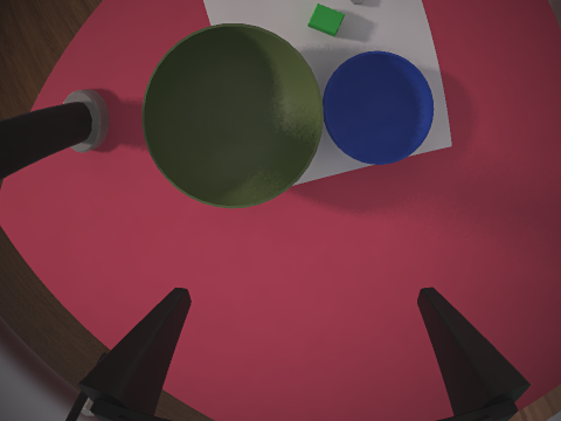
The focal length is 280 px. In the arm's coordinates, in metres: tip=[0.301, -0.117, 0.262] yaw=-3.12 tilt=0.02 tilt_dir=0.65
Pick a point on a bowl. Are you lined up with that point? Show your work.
Bowl: at (233, 116)
Spot straight below the gripper: (306, 161)
Offset right in the picture ≈ -0.085 m
Offset up in the picture ≈ 0.058 m
Picture right, in the arm's axes = (cos(yaw), sin(yaw)) = (cos(-3.12), sin(-3.12)) = (-1.000, -0.022)
Picture up, in the arm's axes = (-sin(yaw), cos(yaw)) = (0.022, -1.000)
Move = offset right × picture right + offset up × picture up = -0.085 × (-1.000, -0.022) + 0.058 × (0.022, -1.000) = (0.086, -0.056) m
Target = tip + move = (0.301, -0.117) + (0.086, -0.056) = (0.387, -0.173) m
Length of the move = √(0.086² + (-0.056)²) = 0.103 m
Lined up (within 0.02 m)? 0.103 ≥ 0.02, so no
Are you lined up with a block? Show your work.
Block: at (326, 20)
Spot straight below the gripper: (306, 161)
Offset right in the picture ≈ 0.023 m
Offset up in the picture ≈ 0.164 m
Picture right, in the arm's axes = (cos(yaw), sin(yaw)) = (cos(-3.12), sin(-3.12)) = (-1.000, -0.022)
Picture up, in the arm's axes = (-sin(yaw), cos(yaw)) = (0.022, -1.000)
Move = offset right × picture right + offset up × picture up = 0.023 × (-1.000, -0.022) + 0.164 × (0.022, -1.000) = (-0.019, -0.165) m
Target = tip + move = (0.301, -0.117) + (-0.019, -0.165) = (0.282, -0.282) m
Length of the move = √((-0.019)² + (-0.165)²) = 0.166 m
Lined up (within 0.02 m)? 0.166 ≥ 0.02, so no
